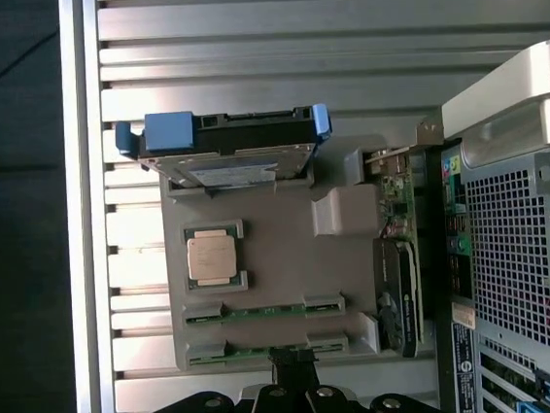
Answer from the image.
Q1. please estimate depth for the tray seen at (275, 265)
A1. 35.8 cm

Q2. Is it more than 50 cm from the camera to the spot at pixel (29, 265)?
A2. yes

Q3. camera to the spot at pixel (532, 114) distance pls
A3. 23.7 cm

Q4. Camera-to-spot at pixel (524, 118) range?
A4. 24.9 cm

